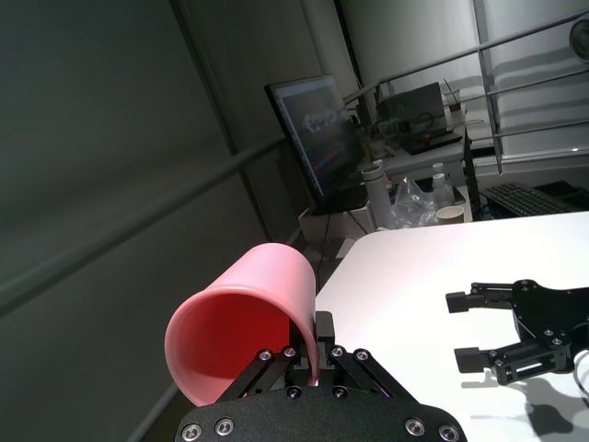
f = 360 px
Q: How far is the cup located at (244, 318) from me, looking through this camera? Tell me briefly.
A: The depth of the cup located at (244, 318) is 201mm.
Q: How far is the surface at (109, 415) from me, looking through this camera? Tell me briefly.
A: The depth of the surface at (109, 415) is 799mm.
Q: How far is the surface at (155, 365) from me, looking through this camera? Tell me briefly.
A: The depth of the surface at (155, 365) is 925mm.
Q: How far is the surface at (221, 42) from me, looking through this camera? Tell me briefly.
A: The depth of the surface at (221, 42) is 1455mm.
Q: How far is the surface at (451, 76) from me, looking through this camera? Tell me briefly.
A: The depth of the surface at (451, 76) is 2868mm.
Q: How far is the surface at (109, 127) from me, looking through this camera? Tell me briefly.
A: The depth of the surface at (109, 127) is 937mm.
